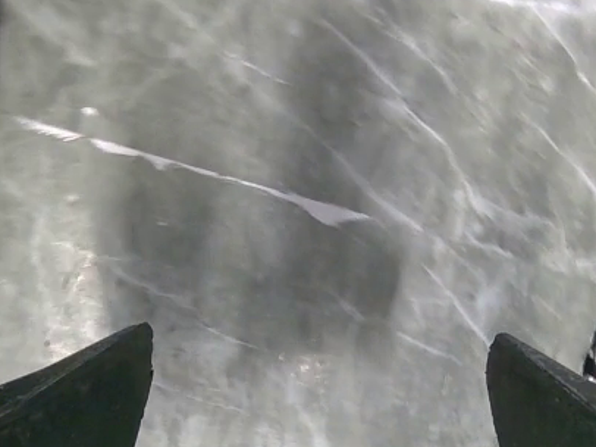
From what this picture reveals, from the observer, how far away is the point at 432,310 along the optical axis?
7.94 inches

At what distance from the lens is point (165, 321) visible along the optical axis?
0.621ft

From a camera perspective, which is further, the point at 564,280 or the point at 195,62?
the point at 564,280

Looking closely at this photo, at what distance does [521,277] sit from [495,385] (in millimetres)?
81

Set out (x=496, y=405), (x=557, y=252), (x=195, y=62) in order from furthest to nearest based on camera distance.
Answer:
(x=557, y=252) > (x=195, y=62) > (x=496, y=405)

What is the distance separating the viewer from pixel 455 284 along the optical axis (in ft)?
0.662

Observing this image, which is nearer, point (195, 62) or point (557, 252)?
point (195, 62)

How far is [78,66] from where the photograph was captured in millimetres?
180

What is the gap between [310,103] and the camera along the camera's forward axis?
0.622ft

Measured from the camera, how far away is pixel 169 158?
7.29 inches

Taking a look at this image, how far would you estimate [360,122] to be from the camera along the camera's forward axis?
0.631ft

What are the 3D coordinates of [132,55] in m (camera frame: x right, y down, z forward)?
(-0.049, -0.050, 0.181)

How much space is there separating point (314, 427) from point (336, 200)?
0.080 meters

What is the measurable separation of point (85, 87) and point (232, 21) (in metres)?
0.048

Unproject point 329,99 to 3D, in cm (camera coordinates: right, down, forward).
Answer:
(1.1, -4.0, 19.0)

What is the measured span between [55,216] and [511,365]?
139mm

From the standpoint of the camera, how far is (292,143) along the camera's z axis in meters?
0.190

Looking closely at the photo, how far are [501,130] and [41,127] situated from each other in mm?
148

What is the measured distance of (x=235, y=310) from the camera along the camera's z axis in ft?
0.630

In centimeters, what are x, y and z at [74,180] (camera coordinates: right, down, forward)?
(-6.8, -1.3, 18.2)

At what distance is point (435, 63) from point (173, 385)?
5.45 inches

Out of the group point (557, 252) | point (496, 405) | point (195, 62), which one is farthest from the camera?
point (557, 252)

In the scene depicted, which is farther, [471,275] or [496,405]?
[471,275]
